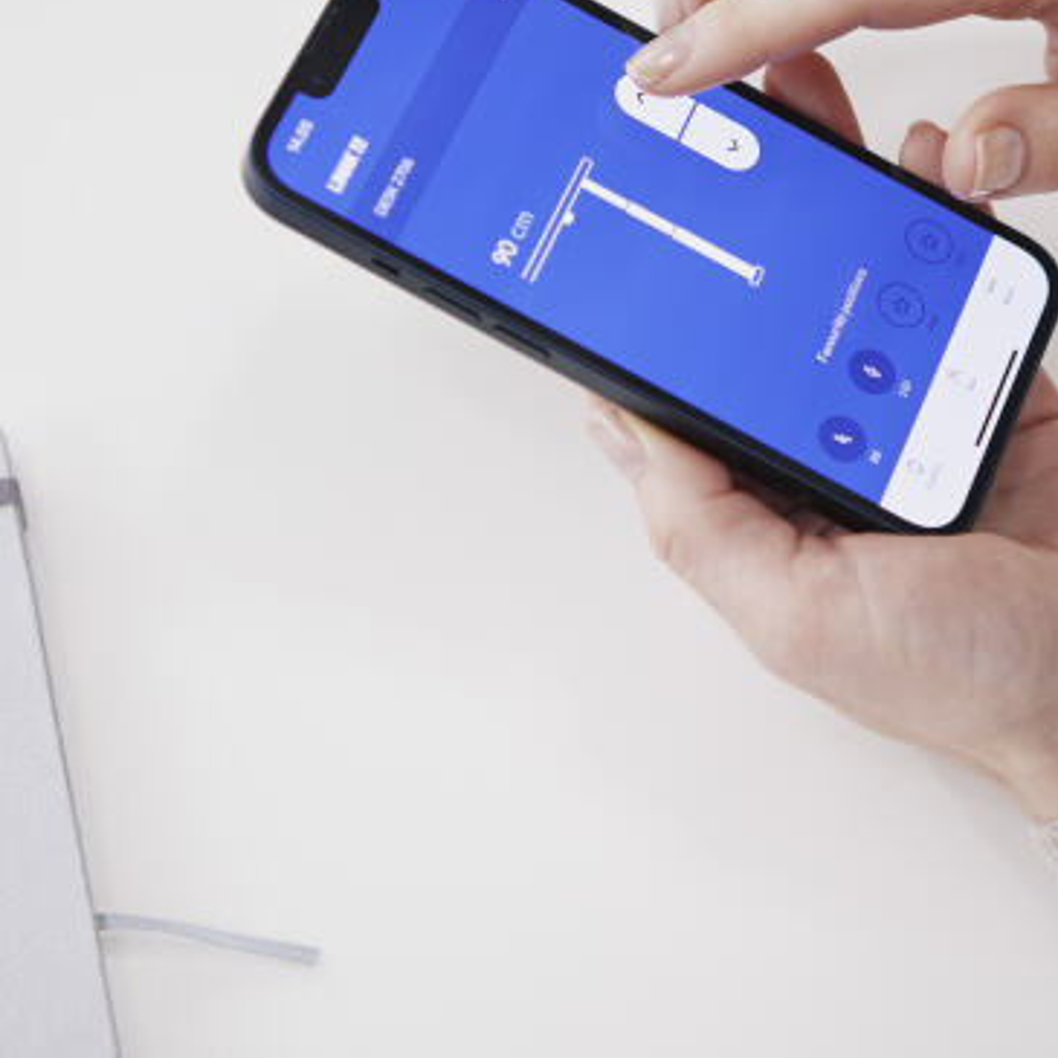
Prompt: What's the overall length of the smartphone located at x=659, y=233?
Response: 140 millimeters.

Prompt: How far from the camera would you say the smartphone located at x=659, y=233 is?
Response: 458 millimeters.

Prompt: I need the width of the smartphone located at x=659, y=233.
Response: 58 millimeters.

